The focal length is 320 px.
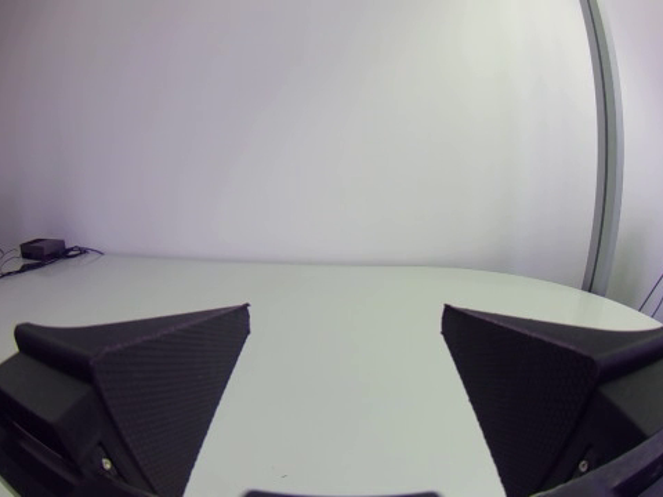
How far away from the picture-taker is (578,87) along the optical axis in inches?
23.66

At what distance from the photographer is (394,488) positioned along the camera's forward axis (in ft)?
0.662

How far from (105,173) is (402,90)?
92.4 cm

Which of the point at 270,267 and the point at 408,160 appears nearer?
the point at 408,160

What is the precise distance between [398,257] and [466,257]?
0.181 meters

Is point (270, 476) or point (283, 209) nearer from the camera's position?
point (270, 476)

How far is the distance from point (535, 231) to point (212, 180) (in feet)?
2.895

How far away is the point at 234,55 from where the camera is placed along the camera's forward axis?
681 mm

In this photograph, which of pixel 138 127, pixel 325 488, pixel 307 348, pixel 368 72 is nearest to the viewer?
pixel 325 488

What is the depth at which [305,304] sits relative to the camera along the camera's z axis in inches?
22.55

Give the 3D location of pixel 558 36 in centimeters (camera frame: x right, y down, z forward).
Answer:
(64.3, -60.2, 56.5)

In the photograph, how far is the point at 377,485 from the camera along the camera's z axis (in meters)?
0.207

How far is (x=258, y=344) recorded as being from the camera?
0.435 m

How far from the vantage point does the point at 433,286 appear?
0.636 metres

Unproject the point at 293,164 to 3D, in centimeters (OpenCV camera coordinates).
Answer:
(-9.4, -20.3, 74.8)

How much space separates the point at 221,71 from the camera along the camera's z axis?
0.695m

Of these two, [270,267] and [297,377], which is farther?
[270,267]

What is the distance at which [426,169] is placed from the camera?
72.0cm

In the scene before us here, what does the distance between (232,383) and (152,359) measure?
0.329 metres

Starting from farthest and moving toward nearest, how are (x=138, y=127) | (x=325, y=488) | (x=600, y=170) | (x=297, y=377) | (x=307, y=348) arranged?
1. (x=138, y=127)
2. (x=600, y=170)
3. (x=307, y=348)
4. (x=297, y=377)
5. (x=325, y=488)

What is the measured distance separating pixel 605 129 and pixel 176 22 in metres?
1.147

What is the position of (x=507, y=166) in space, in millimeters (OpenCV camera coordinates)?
(448, -207, 693)

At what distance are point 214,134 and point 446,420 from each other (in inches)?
31.04
